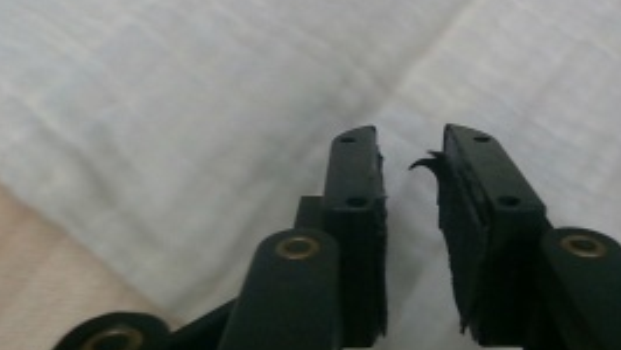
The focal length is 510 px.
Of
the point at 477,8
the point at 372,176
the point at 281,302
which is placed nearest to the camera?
the point at 281,302

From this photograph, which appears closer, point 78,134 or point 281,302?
point 281,302

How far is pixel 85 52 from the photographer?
0.461ft

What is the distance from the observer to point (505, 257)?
7.4 centimetres

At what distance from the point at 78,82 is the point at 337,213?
92 mm

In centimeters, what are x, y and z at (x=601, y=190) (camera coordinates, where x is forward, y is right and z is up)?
(12.5, 7.7, -0.4)

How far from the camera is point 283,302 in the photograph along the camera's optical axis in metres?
0.065

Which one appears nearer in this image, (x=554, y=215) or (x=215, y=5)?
(x=554, y=215)

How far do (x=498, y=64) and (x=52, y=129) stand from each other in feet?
0.388

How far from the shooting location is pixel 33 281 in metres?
0.122

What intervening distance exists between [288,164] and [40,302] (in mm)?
64

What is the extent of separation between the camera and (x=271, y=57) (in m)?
0.139

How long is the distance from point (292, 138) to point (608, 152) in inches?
3.34

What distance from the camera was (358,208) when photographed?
0.078 metres

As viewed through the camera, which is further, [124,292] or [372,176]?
[124,292]

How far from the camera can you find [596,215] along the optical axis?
0.403ft

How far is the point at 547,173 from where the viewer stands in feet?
0.414

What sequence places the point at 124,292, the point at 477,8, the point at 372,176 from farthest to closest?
the point at 477,8 → the point at 124,292 → the point at 372,176

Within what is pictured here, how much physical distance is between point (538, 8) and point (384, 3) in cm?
4.6

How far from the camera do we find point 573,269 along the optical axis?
6.3 centimetres

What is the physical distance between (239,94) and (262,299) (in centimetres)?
8.1

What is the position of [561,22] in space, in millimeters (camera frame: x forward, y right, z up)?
(141, 74, 45)

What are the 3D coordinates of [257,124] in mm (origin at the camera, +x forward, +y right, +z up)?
(133, -13, 13)
